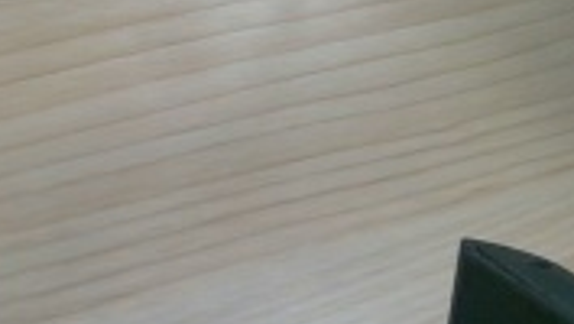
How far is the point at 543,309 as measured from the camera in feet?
0.28

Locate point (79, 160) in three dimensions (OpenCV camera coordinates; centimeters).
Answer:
(-4.7, -0.1, 15.6)

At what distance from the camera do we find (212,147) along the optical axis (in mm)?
166

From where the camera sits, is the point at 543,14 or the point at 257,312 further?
the point at 543,14

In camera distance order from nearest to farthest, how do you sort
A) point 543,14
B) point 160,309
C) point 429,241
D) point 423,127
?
point 160,309, point 429,241, point 423,127, point 543,14

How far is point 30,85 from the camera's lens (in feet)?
0.55

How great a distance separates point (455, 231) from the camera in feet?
0.54

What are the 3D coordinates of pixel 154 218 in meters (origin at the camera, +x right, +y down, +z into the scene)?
(-0.029, 0.012, 0.151)

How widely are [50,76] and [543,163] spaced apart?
12.1cm

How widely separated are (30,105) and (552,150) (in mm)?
127

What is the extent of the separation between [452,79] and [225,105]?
6.1cm

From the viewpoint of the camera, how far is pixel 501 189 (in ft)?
0.58

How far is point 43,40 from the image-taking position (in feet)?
0.58

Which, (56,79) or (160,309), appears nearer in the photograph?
(160,309)

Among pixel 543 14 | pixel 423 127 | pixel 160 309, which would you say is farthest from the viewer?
pixel 543 14

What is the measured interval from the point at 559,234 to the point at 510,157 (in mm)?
23

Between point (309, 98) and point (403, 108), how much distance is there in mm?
23

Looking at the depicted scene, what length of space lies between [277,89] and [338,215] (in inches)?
1.54

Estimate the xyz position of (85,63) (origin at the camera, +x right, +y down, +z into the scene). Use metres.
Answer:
(-0.050, -0.025, 0.174)

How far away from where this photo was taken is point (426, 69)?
19.7 centimetres

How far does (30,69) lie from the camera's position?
0.17 m

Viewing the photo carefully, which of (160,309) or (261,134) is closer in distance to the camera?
(160,309)

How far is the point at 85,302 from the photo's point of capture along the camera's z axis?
0.14m
